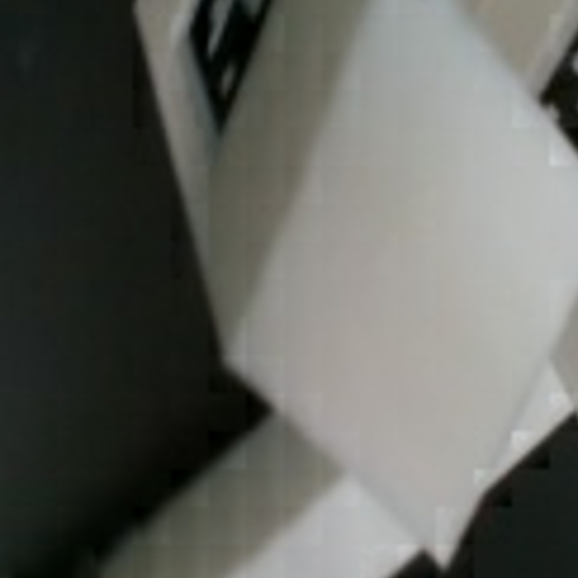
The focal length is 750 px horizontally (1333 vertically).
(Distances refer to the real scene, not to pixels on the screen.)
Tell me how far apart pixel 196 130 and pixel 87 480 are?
0.099m

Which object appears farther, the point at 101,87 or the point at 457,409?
the point at 101,87

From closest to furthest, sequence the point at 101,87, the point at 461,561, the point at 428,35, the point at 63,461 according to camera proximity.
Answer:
the point at 428,35 → the point at 101,87 → the point at 63,461 → the point at 461,561

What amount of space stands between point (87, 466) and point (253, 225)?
0.114m

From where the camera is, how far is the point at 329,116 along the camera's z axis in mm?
86

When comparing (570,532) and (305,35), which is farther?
(570,532)

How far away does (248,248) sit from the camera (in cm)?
9.3

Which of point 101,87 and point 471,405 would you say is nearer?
point 471,405

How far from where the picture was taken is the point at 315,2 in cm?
9.2

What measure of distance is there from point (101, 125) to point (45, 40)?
0.015 metres

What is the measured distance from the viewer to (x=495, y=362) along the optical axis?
0.307ft

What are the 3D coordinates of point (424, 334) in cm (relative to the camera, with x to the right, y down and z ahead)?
(1.7, 0.3, 9.2)

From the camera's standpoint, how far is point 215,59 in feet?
0.365

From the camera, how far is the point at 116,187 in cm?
17.8

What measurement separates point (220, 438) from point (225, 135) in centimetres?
9.8

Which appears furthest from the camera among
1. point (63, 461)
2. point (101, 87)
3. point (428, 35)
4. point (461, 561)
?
point (461, 561)

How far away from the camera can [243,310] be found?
3.57 inches

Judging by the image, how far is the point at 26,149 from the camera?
0.568 ft

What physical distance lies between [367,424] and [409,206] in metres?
0.017

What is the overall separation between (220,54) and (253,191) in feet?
0.069

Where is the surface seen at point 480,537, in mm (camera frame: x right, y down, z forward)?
(56, 41, 215)

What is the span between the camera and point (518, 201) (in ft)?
0.292

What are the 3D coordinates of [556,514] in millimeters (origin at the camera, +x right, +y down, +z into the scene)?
(79, 38, 217)
